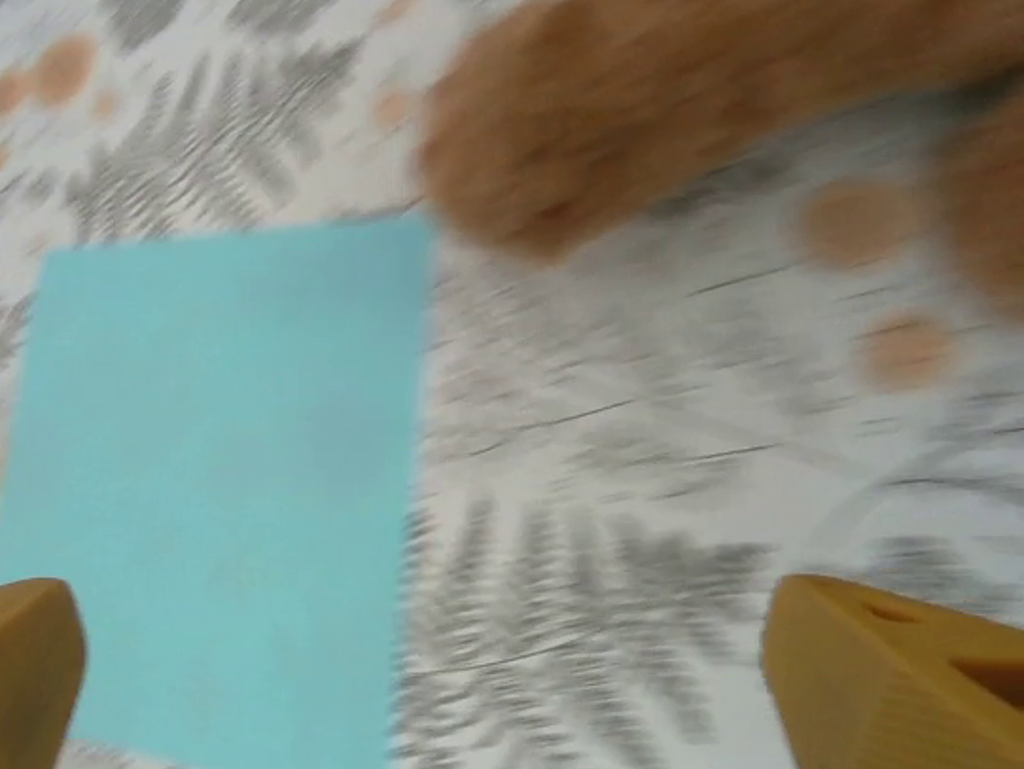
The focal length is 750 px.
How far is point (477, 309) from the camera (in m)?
0.25
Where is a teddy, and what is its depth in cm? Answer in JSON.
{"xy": [820, 2], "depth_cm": 17.4}
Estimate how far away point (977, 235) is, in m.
0.18
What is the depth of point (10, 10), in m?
0.40
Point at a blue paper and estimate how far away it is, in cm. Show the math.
Location: (211, 468)
Edge pixels: (180, 763), (225, 236)
Size in pixels = √((225 - 180)² + (763 - 236)²) = 529 px
Actual size ≈ 19.4 cm
Depth = focal length · actual size / size in pixels = 750 · 19.4 / 529 = 27.5 cm
